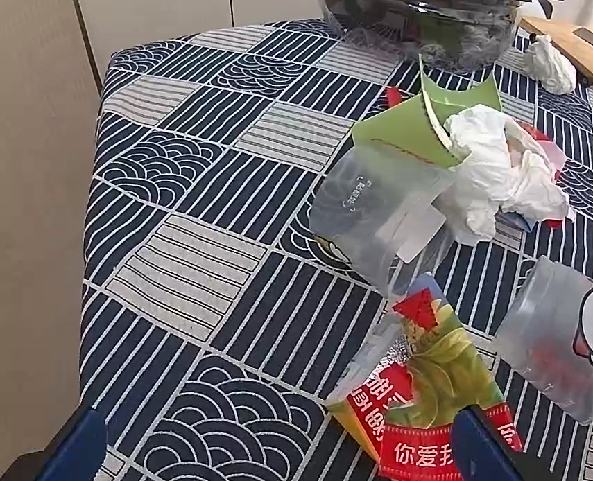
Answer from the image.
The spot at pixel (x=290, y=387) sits 20.7 cm from the camera.
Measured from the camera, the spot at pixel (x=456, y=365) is 17.1 cm away.
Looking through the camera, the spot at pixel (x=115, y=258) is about 25.1 cm away.
